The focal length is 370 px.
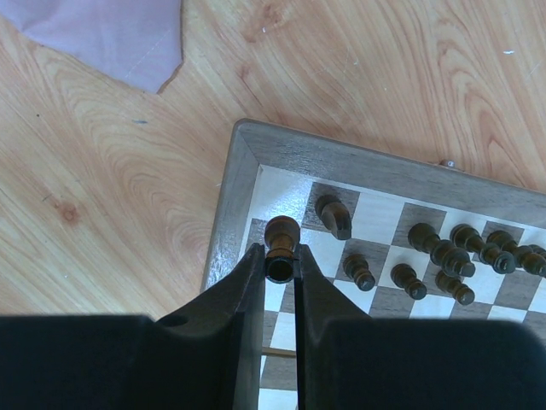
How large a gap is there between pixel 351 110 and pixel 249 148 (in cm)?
7.3

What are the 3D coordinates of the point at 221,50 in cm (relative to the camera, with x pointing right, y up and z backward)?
(-3.0, 9.1, -21.8)

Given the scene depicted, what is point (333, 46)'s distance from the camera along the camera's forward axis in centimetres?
22.1

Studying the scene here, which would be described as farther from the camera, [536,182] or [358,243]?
[536,182]

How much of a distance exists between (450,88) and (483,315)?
0.163 meters

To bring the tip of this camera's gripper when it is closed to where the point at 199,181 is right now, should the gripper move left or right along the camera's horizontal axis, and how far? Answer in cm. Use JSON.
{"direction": "left", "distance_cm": 5.1}

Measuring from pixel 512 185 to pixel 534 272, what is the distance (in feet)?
0.195

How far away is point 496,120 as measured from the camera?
0.242 m

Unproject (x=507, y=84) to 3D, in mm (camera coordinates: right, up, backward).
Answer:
(158, 81, -235)

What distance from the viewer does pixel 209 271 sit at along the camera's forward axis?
23.0 cm

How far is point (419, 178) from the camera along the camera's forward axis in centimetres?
22.4

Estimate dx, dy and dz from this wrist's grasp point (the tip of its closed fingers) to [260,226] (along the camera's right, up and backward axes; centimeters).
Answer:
(-1.1, 0.5, -7.5)

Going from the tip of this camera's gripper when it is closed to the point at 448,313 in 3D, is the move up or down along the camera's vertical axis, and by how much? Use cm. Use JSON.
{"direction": "down", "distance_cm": 5.9}

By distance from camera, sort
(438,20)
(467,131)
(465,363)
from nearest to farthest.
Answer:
(465,363), (438,20), (467,131)

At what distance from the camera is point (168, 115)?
0.226m

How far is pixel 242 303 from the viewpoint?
0.086 metres

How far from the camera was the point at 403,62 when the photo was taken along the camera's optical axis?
0.226 metres

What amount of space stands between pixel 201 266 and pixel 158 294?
3.6cm

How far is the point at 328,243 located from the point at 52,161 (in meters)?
0.176

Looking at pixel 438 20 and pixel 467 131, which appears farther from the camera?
pixel 467 131

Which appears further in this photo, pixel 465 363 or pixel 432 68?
pixel 432 68

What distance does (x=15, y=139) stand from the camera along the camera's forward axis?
8.83 inches

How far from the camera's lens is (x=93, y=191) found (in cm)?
23.7

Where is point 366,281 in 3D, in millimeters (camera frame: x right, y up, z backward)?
(55, -44, -210)

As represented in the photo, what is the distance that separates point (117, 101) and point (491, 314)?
0.291 m

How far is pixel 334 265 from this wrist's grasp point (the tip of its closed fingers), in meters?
0.096

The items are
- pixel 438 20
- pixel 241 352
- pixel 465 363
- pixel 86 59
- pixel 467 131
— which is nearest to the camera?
pixel 465 363
